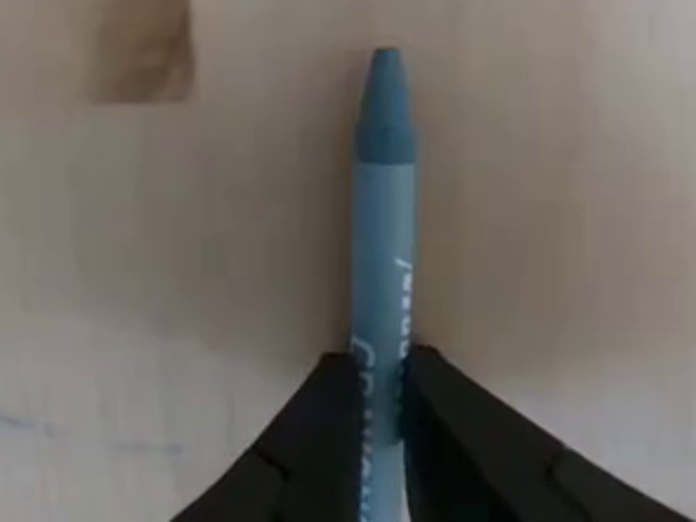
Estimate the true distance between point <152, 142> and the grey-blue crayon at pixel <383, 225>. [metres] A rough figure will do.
0.03 m
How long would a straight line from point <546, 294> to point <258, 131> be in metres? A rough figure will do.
0.03 m
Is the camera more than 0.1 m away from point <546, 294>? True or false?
false
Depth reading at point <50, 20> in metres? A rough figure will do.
0.08 m
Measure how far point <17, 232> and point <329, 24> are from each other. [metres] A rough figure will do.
0.04 m
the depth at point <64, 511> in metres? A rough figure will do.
0.10 m
